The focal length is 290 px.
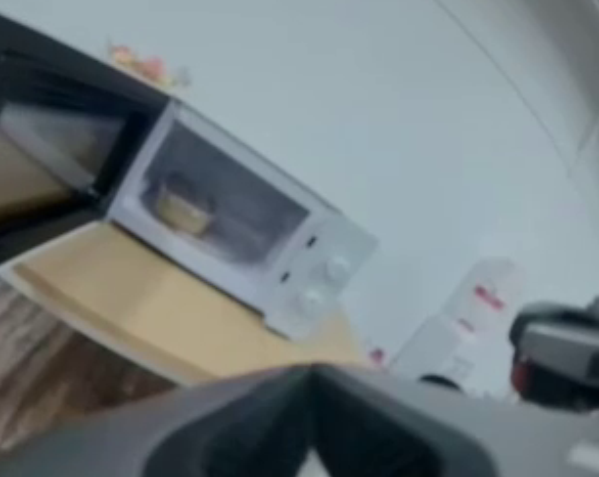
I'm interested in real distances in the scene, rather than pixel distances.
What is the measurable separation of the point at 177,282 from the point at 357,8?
4.445ft

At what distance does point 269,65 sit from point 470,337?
1584mm

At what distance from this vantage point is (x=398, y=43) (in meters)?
1.16

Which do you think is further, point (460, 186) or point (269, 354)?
point (460, 186)

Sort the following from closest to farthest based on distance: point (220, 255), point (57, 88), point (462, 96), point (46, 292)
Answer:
point (57, 88) → point (46, 292) → point (220, 255) → point (462, 96)

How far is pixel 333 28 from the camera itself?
1108 mm

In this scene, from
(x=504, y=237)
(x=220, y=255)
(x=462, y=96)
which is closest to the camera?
(x=220, y=255)

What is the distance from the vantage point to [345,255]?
48.6cm

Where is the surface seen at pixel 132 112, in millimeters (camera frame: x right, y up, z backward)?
(-223, 164, -341)

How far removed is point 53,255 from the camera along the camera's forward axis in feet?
1.05

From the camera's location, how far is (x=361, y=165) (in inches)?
50.44

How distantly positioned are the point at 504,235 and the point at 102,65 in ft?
6.10

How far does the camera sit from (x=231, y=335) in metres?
0.44

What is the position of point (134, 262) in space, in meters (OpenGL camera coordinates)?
(-0.260, -0.041, -0.433)

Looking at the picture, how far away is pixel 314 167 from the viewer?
125.7 centimetres

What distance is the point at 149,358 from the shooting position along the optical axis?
13.38 inches

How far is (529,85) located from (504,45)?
27.6 centimetres

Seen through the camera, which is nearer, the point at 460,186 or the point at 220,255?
the point at 220,255

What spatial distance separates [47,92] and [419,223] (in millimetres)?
1450

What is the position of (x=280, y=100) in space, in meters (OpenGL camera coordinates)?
(-0.081, 0.583, -1.166)

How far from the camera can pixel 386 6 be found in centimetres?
110.5

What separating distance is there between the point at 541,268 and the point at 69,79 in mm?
2281

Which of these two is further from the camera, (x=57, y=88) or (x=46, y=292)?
(x=46, y=292)
